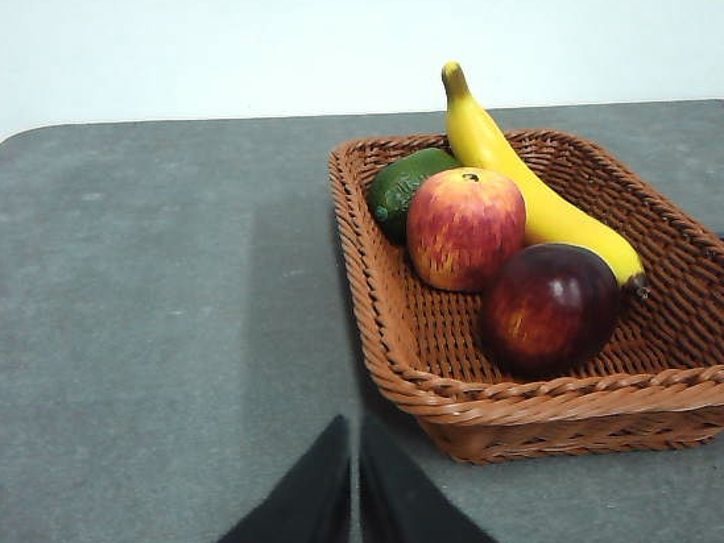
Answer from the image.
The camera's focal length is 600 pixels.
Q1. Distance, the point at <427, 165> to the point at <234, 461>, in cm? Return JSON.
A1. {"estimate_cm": 23.4}

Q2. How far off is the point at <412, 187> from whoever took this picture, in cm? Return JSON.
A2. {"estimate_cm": 39.2}

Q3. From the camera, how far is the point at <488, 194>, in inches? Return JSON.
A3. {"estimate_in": 13.2}

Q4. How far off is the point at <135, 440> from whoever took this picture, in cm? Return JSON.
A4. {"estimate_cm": 27.6}

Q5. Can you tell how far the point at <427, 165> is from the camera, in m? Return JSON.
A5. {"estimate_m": 0.407}

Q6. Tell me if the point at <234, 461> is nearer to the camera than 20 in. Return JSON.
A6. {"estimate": true}

